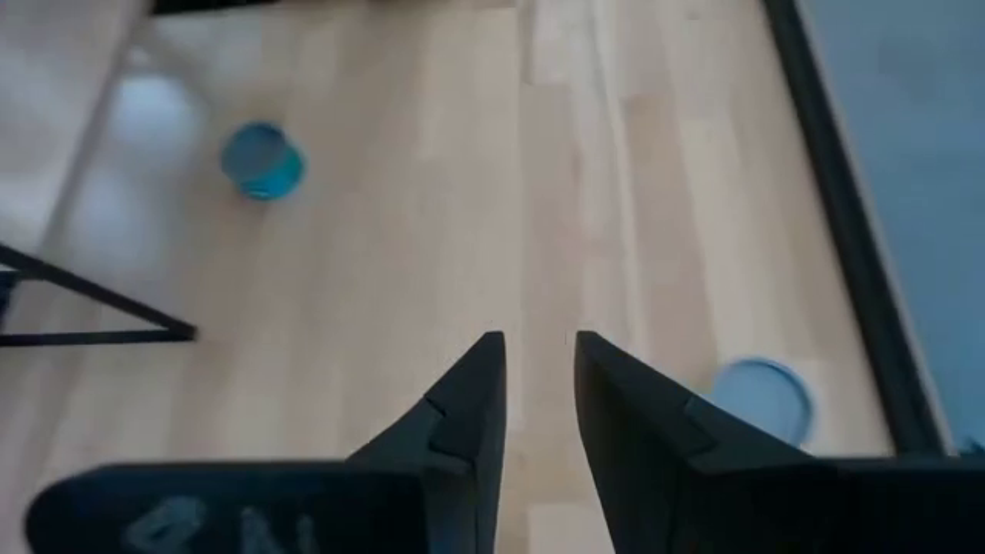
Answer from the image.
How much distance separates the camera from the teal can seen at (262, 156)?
About 44.9 cm from the camera.
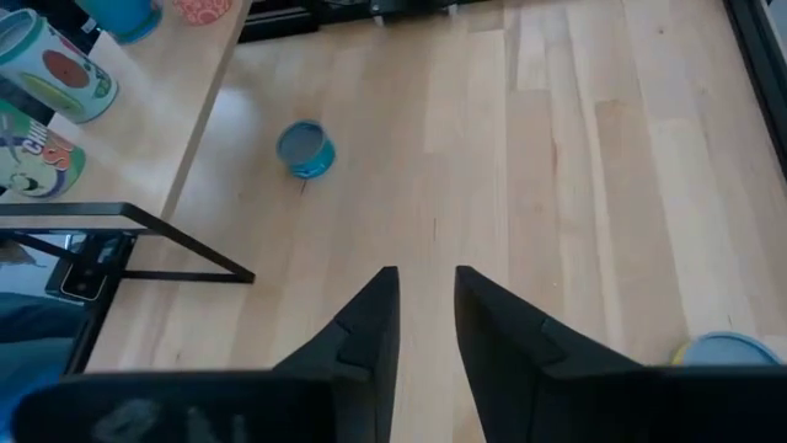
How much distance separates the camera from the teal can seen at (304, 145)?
About 48.0 cm from the camera.
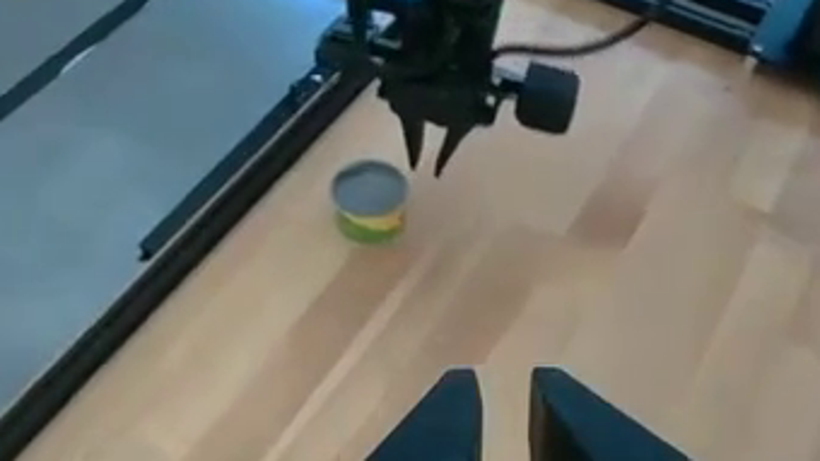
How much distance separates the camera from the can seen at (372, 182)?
About 65.4 cm from the camera.
